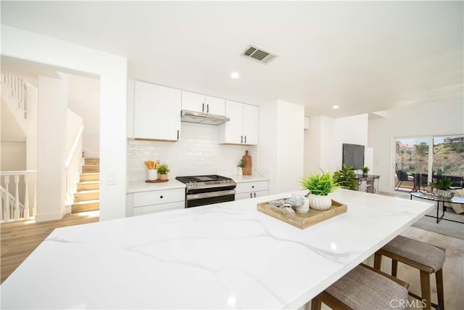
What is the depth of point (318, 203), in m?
1.254
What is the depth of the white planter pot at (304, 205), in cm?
120.7
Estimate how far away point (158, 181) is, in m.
2.578
